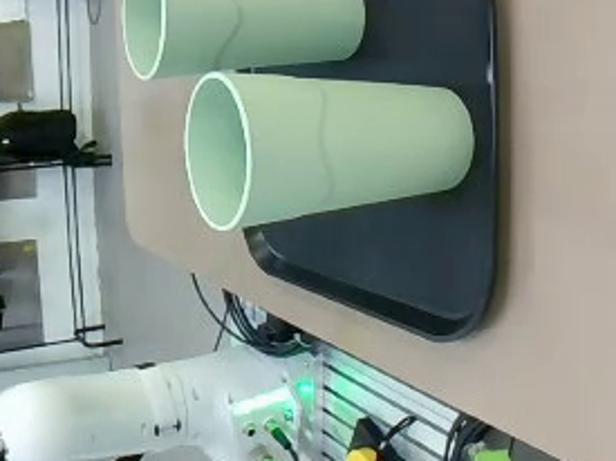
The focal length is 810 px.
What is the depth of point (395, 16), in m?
0.53
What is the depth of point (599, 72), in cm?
38.1
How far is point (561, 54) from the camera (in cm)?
40.3
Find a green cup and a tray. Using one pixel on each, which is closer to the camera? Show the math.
Green cup: at (200, 14), depth ≈ 49.9 cm
Tray: at (408, 260), depth ≈ 55.4 cm
Compare the depths: 49.9 < 55.4
Closer: green cup
